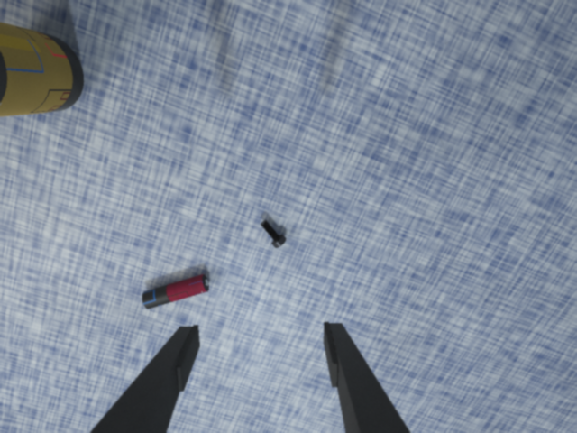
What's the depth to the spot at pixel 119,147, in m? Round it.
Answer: 0.27 metres
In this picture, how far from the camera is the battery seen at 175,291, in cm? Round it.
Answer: 29 centimetres
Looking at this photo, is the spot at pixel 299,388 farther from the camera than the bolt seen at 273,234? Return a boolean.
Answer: True
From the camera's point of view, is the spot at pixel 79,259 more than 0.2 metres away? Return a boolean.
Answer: True
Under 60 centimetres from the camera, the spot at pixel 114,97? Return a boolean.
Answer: True
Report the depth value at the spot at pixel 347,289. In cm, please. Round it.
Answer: 31 centimetres
